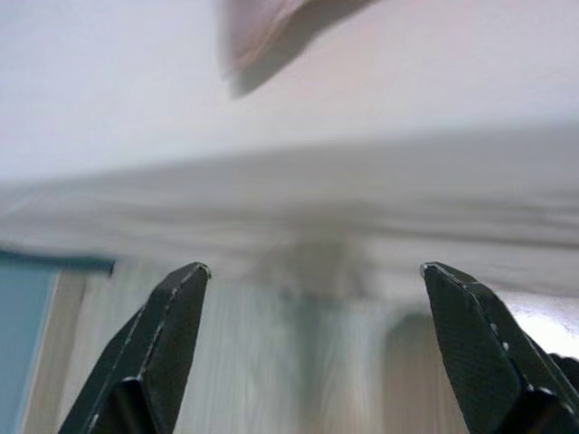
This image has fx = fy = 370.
Operator: Depth to point column 384, row 368, please. Answer in millimetres. A rough figure will do. Answer in a sentence.
Robot: Relative to the camera, point column 384, row 368 sits at a depth of 540 millimetres.
Operator: Depth to point column 238, row 397, please. Answer in millimetres. A rough figure will do. Answer in a sentence.
Robot: Relative to the camera, point column 238, row 397 sits at a depth of 614 millimetres.
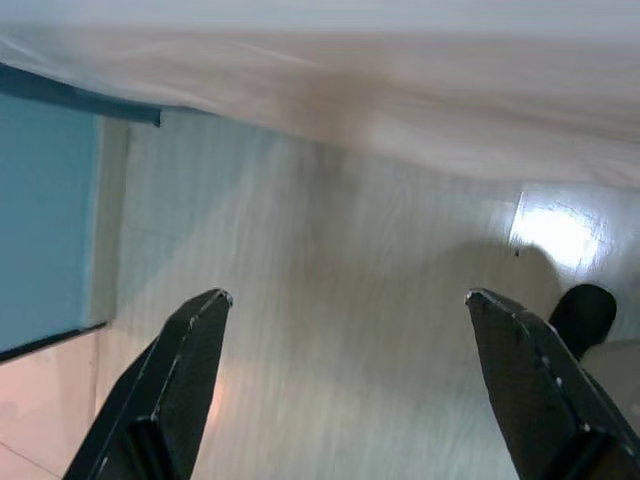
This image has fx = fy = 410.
Operator: Depth to point column 286, row 280, please. Answer in millimetres. A rough figure will do. Answer in a sentence.
Robot: Relative to the camera, point column 286, row 280 sits at a depth of 699 millimetres.
Operator: Depth to point column 348, row 289, please. Answer in millimetres. A rough figure will do. Answer in a sentence.
Robot: Relative to the camera, point column 348, row 289 sits at a depth of 661 millimetres.
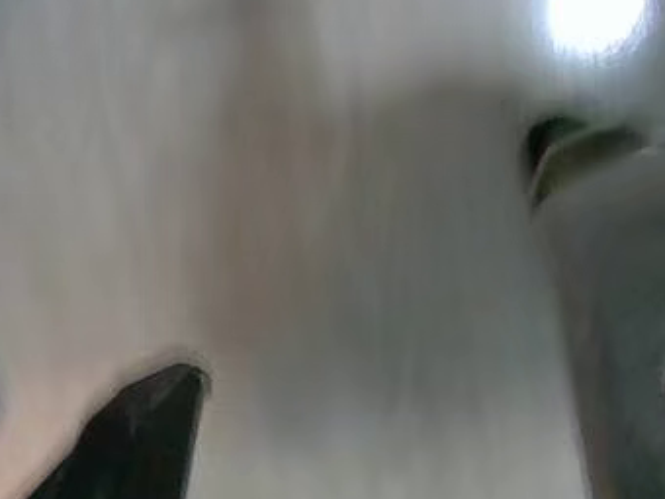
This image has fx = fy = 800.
Operator: Depth to point column 188, row 118, please. Answer in millimetres. A rough figure will do. Answer in a sentence.
Robot: Relative to the camera, point column 188, row 118 sits at a depth of 563 millimetres.
Operator: Depth to point column 126, row 468, please. Answer in millimetres. A rough figure will do. Answer in a sentence.
Robot: Relative to the camera, point column 126, row 468 sits at a depth of 83 millimetres.
